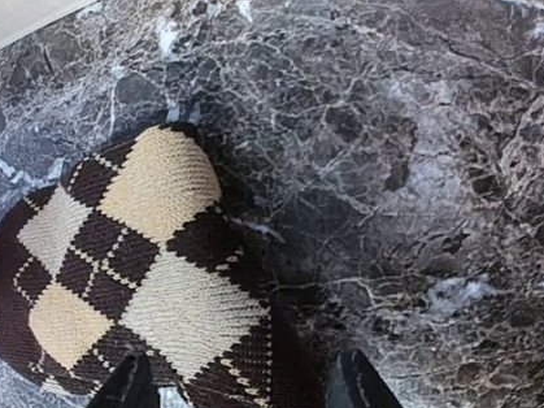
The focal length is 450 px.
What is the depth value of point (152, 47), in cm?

14.5 centimetres

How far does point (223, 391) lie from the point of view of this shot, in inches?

4.3 inches

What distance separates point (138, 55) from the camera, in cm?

14.8 centimetres

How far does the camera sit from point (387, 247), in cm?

11.3 centimetres

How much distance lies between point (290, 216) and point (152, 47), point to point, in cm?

7.7 centimetres

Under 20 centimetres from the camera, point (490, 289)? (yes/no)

Yes

